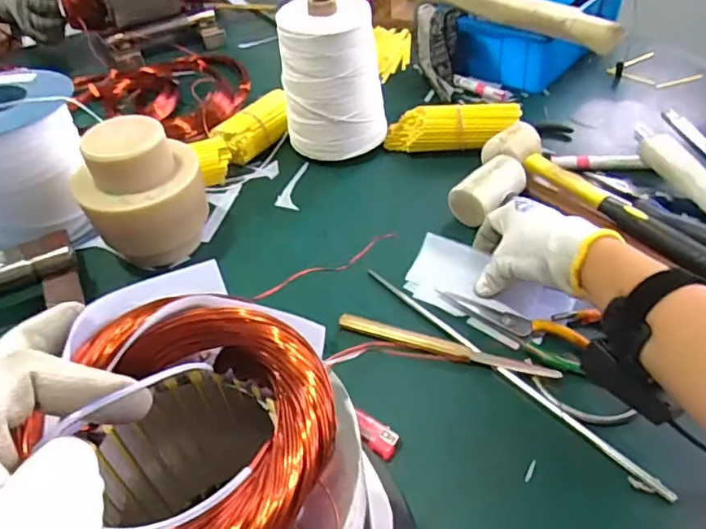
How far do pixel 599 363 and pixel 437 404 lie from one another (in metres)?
0.12

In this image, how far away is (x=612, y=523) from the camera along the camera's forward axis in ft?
1.20

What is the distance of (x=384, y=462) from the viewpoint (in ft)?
1.33

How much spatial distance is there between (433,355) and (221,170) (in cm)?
33.5

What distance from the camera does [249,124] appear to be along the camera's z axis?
0.69 metres

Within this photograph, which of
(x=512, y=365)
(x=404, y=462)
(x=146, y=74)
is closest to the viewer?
(x=404, y=462)

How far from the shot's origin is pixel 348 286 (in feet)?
1.74

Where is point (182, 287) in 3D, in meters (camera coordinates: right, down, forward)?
(-0.086, 0.012, 0.298)

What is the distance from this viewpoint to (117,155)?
510 millimetres

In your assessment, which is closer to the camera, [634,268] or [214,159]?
[634,268]

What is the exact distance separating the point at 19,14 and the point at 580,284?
2.984ft

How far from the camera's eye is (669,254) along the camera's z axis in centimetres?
50.2

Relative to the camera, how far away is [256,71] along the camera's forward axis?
97.4 centimetres

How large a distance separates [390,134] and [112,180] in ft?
1.05

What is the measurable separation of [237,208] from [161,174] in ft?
0.35

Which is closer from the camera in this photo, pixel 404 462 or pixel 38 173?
pixel 404 462

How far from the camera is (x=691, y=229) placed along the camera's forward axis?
1.666ft

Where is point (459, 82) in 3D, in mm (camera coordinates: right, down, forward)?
(148, -251, 786)

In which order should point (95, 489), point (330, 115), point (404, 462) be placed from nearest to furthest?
point (95, 489)
point (404, 462)
point (330, 115)

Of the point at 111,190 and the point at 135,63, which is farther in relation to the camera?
the point at 135,63

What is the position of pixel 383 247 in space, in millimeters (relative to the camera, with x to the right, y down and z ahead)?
(31, -17, 572)

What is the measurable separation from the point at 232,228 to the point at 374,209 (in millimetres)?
152

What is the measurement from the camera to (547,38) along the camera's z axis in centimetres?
70.9
